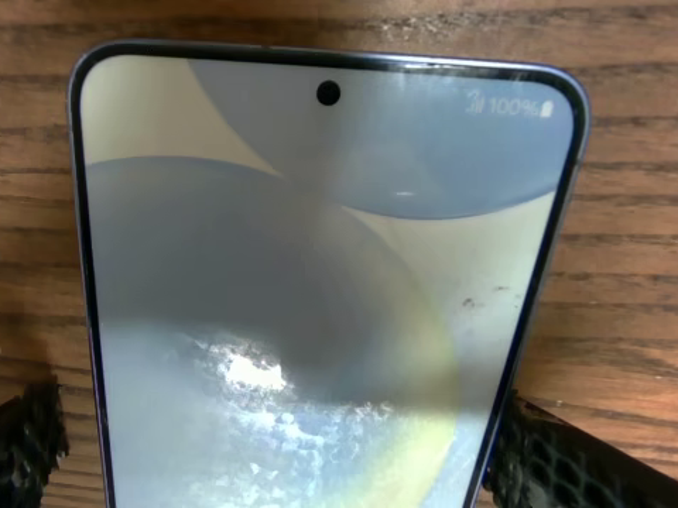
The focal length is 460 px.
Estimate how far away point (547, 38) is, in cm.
6.9
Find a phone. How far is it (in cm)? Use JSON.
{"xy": [324, 189], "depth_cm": 7.3}
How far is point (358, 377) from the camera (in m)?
0.09
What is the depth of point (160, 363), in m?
0.09
